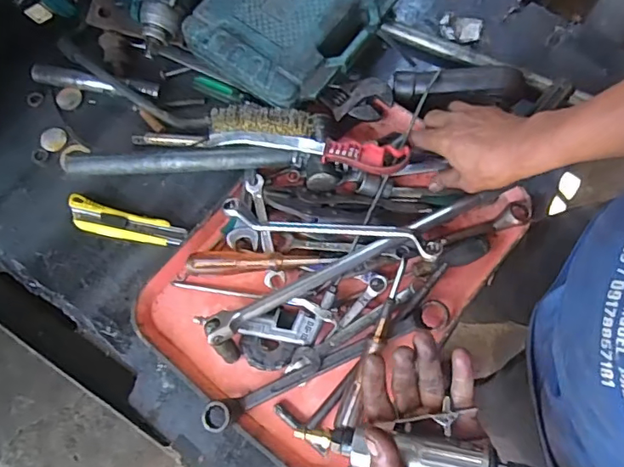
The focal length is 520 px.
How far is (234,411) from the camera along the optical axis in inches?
21.21

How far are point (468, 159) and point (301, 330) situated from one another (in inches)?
9.73

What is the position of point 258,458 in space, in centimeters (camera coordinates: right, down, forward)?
(-5.6, 23.3, 53.6)

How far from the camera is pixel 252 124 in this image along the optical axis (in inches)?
23.91

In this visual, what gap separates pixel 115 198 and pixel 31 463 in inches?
34.34

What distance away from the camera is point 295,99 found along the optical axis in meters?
0.603

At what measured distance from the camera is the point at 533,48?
674mm

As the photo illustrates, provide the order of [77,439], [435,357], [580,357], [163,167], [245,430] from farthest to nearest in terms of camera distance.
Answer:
1. [77,439]
2. [163,167]
3. [245,430]
4. [435,357]
5. [580,357]

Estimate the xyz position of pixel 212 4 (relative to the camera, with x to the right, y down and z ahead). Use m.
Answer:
(-0.118, -0.274, 0.622)

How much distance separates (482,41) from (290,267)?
1.292 ft

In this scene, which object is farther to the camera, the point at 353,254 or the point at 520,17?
the point at 520,17

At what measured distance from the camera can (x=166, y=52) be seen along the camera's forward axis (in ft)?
2.216

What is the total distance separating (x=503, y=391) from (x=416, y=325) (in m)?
0.107

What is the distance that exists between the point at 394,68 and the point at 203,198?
0.297m

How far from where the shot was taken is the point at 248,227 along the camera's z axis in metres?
0.599

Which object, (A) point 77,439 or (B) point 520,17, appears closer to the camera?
(B) point 520,17

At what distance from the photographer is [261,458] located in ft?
1.761

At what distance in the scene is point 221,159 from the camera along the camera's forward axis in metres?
0.604

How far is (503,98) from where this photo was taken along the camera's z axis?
610 mm

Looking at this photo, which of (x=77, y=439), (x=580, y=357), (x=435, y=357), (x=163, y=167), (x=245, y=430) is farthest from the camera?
(x=77, y=439)

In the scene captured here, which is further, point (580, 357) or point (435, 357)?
point (435, 357)

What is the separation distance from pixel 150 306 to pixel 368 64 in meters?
0.408

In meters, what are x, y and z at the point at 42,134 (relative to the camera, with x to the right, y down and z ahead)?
(-0.343, -0.126, 0.661)
